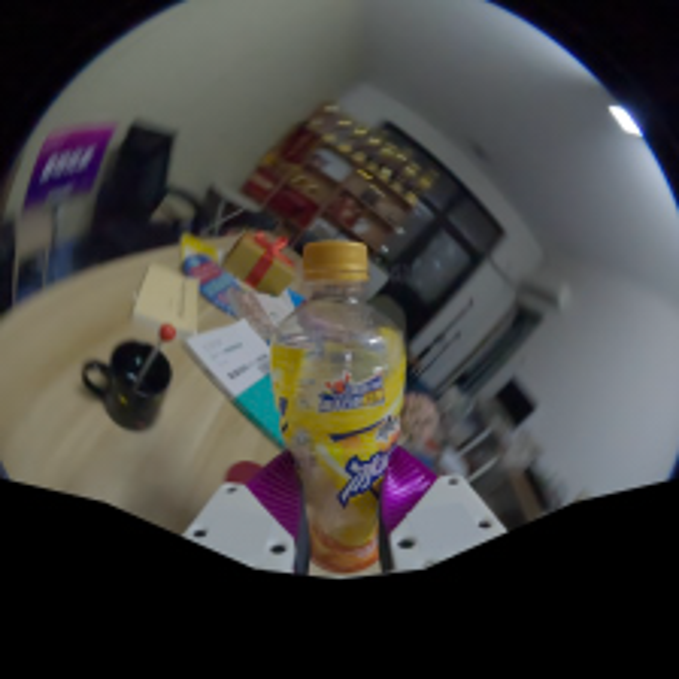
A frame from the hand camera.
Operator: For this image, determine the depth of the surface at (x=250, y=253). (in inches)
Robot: 28
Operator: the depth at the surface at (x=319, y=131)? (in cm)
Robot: 251
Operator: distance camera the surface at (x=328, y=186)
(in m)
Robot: 2.79
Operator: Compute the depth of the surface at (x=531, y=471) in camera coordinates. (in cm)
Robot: 136
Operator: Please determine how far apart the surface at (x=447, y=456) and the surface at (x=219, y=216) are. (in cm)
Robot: 298
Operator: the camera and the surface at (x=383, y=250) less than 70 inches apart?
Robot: no
